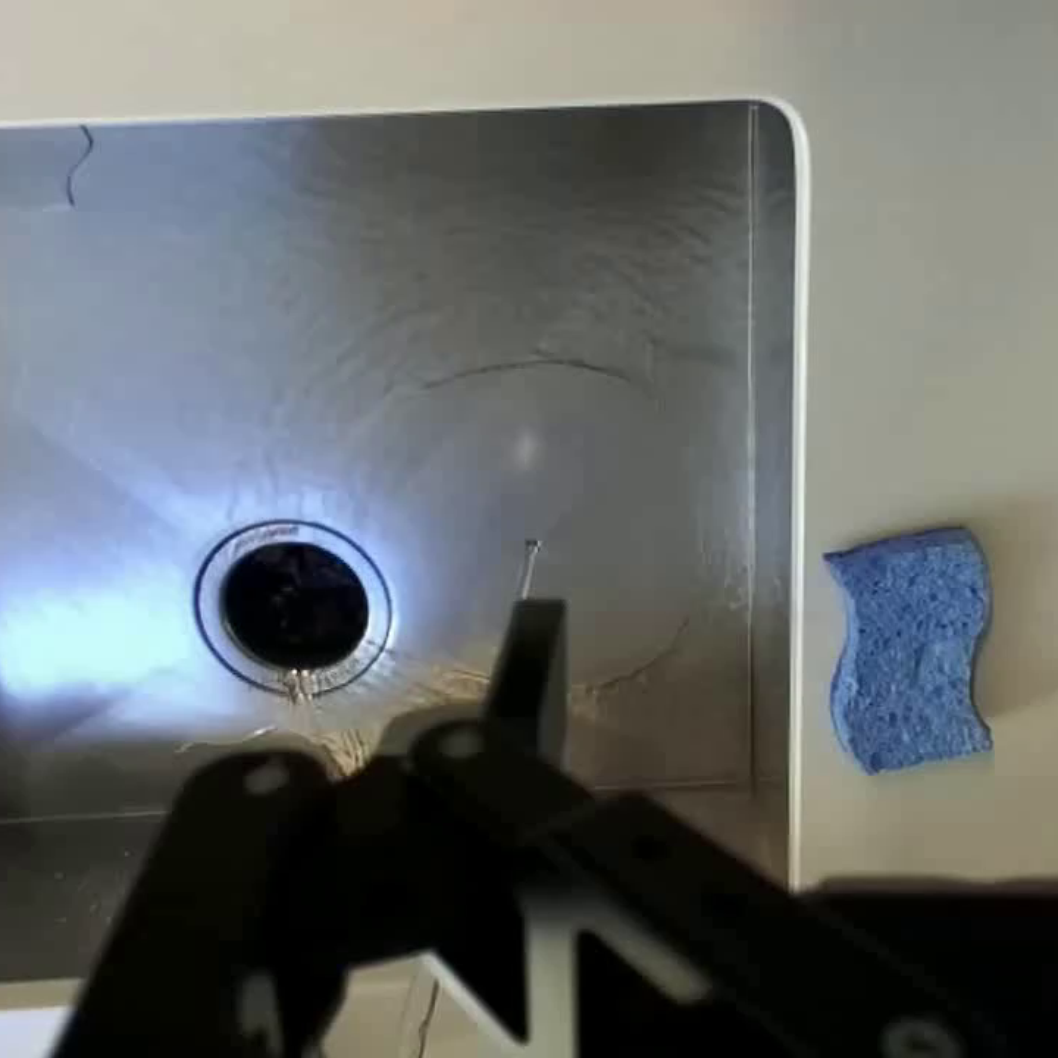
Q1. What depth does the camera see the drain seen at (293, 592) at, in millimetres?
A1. 654 millimeters

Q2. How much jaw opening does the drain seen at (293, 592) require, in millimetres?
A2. 116 millimeters

